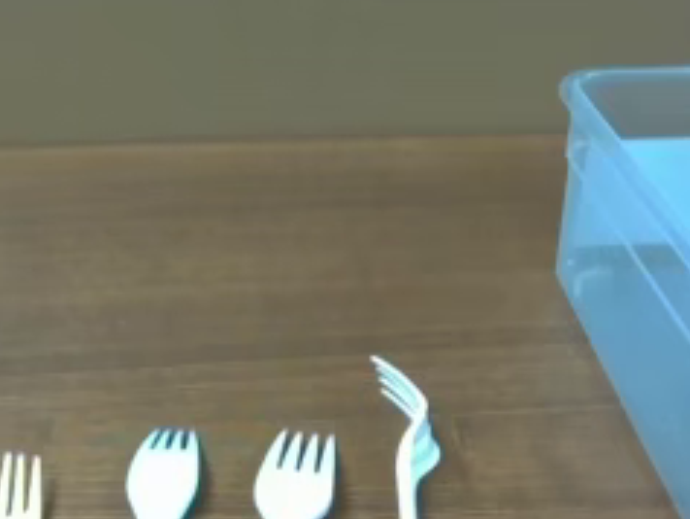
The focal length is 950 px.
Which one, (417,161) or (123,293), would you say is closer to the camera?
(123,293)

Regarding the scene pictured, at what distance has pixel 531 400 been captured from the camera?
1.314 feet

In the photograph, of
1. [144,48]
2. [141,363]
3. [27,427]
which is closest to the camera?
[27,427]

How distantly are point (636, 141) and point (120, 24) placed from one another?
0.311m

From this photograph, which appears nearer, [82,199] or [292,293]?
[292,293]

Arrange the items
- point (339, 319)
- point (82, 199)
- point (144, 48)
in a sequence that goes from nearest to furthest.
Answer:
point (339, 319) → point (82, 199) → point (144, 48)

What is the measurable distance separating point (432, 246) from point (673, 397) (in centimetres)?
18.6

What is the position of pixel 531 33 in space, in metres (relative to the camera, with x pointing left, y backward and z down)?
(-0.113, -0.612, -0.140)

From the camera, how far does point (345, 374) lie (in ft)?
1.346

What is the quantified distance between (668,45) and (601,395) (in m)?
0.304

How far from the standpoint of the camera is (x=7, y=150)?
0.602 meters

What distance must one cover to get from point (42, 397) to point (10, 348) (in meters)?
0.043

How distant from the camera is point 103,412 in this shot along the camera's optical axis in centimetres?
38.1

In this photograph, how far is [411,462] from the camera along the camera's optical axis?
0.357 meters

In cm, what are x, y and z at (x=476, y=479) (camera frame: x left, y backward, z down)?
(-4.7, -35.9, 8.2)

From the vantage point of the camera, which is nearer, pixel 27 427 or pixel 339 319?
pixel 27 427

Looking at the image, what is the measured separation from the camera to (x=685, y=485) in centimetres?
34.5

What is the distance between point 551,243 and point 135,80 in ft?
0.909

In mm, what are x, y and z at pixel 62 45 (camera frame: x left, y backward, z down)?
(178, -581, -135)

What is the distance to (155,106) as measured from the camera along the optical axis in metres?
0.610

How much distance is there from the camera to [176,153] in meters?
0.603

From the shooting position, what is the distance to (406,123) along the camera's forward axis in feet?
2.084

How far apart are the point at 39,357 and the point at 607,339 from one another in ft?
0.809
